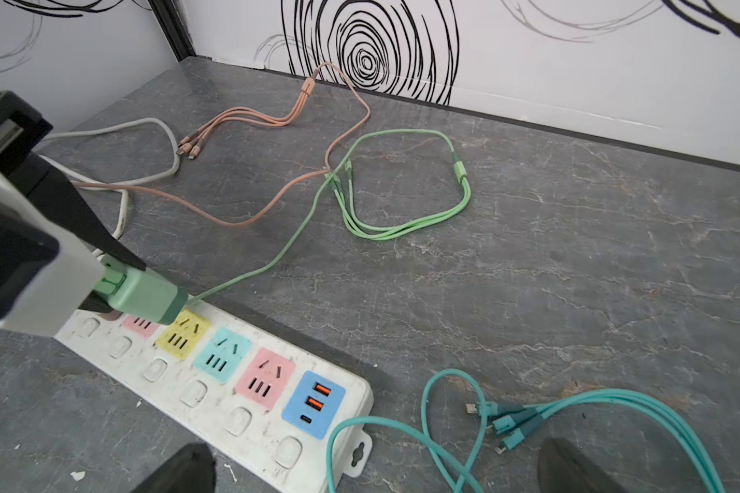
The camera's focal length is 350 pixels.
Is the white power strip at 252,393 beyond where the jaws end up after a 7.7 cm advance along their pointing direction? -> yep
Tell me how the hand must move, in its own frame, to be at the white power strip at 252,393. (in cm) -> left: 8.4 cm, down: 10.3 cm, forward: 11.9 cm
